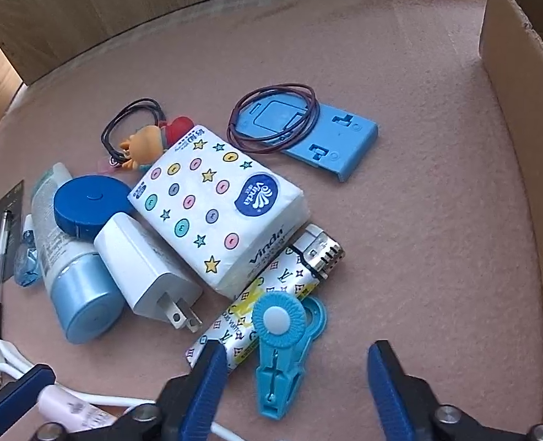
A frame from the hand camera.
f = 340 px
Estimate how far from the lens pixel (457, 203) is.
13.9 centimetres
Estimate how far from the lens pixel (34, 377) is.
13.1 centimetres
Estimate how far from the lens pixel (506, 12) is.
11.2 centimetres
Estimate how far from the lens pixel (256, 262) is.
13.9 centimetres
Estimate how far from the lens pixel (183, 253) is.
13.7 centimetres
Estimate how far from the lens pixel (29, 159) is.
26.8 centimetres
